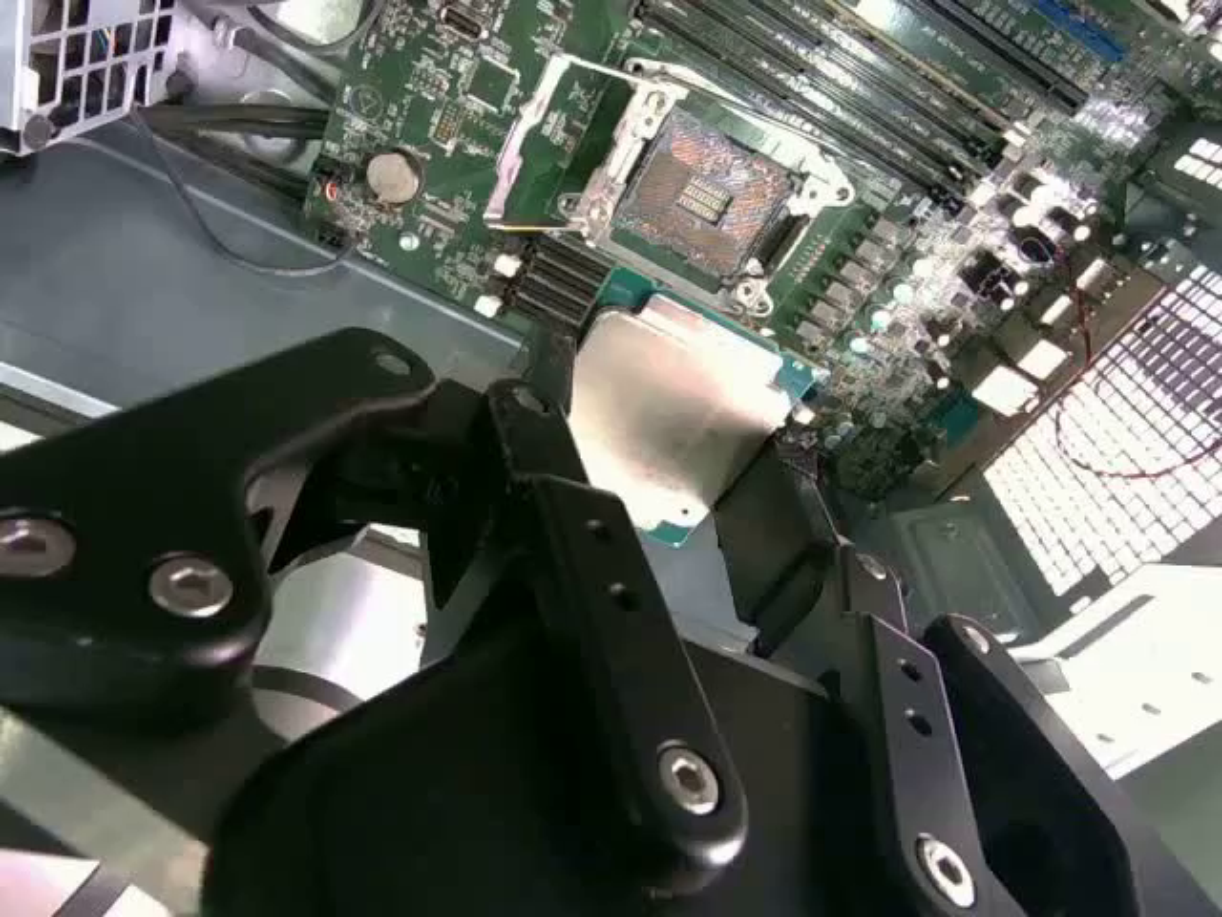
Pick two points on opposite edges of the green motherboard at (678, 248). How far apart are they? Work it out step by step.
Real span ≈ 30.8 cm
Edge pixels: (359, 248), (1112, 248)
Span in the image = 1112 - 359 = 753 px
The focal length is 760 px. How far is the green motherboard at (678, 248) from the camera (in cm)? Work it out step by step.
Distance = focal length * real span / span in the image = 760 * 30.8 / 753 = 31.1 cm
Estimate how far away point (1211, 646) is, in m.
0.24
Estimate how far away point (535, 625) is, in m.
0.08
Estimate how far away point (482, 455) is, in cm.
10.7
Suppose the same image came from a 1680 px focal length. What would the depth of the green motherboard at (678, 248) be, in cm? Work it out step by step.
Distance = focal length * real span / span in the image = 1680 * 30.8 / 753 = 68.7 cm
